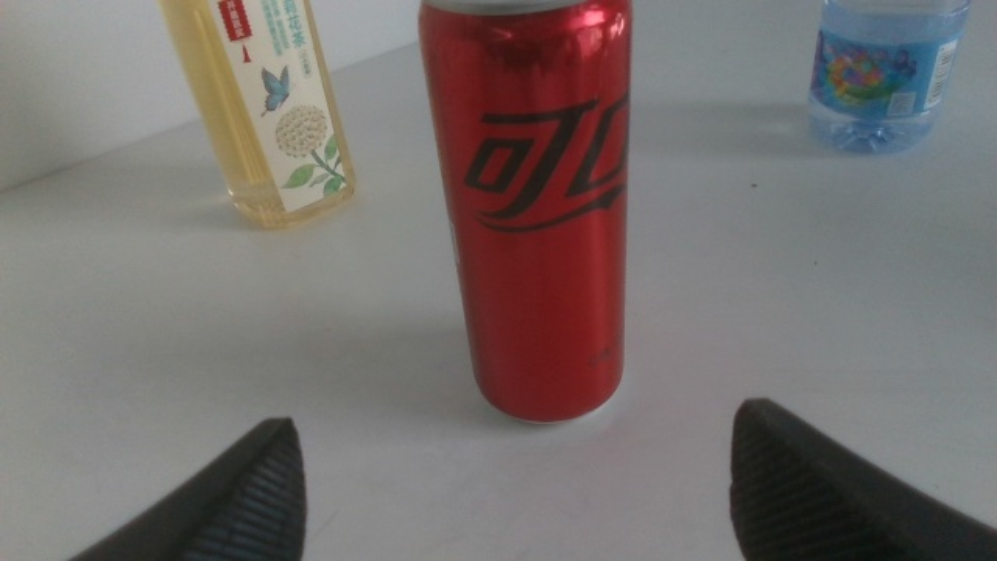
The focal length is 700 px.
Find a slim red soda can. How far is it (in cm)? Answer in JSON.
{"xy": [524, 59], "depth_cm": 16.2}
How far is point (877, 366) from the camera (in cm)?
25.2
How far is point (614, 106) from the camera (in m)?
0.180
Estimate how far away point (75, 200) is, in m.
0.437
